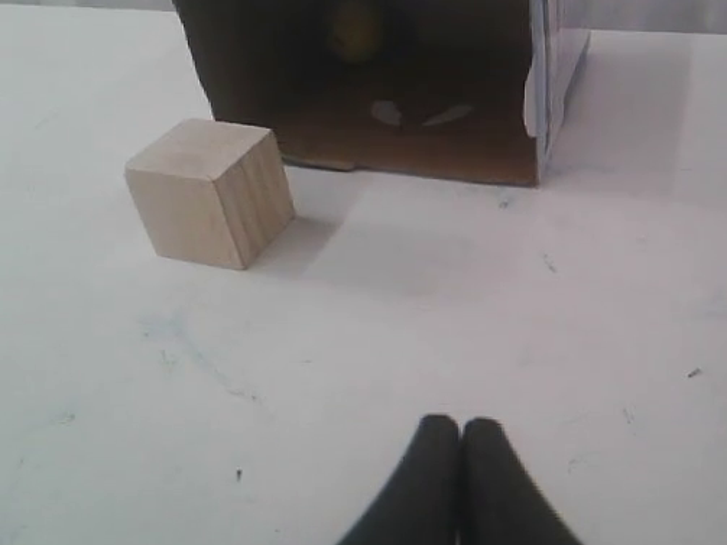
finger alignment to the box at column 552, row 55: 64 millimeters right, 49 millimeters up
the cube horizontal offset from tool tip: 126 millimeters left
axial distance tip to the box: 376 millimeters
